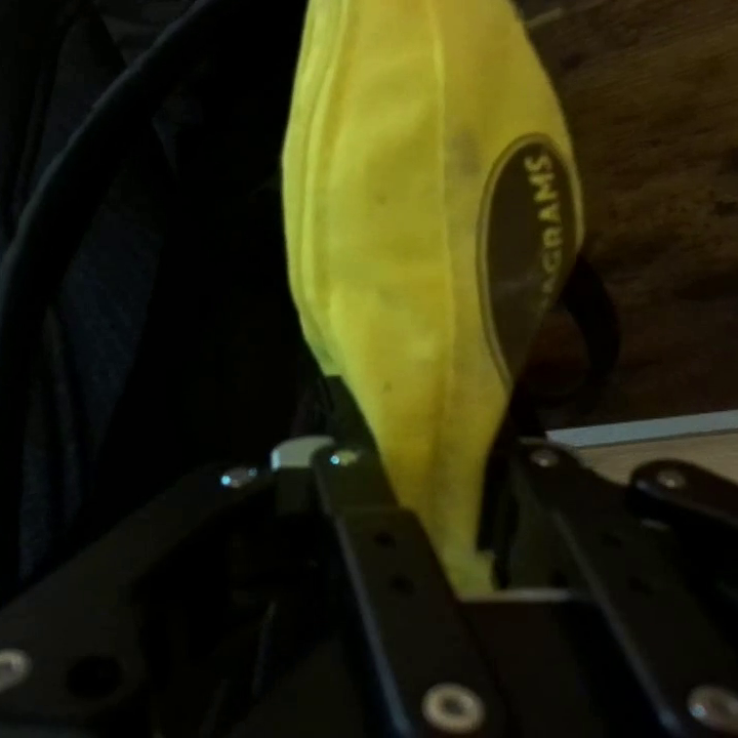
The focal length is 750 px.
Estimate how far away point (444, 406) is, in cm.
13.1
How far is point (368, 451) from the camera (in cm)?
13.2
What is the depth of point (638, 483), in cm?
12.4
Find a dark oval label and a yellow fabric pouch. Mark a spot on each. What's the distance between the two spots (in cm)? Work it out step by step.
Dark oval label: at (526, 213), depth ≈ 12.9 cm
Yellow fabric pouch: at (431, 182), depth ≈ 12.9 cm
Offset in the image plane ≈ 1.7 cm
Depth offset = 12.9 - 12.9 = 0.0 cm
Distance = √(offset in the image plane² + depth offset²) = √(1.7² + 0.0²) = 1.7 cm
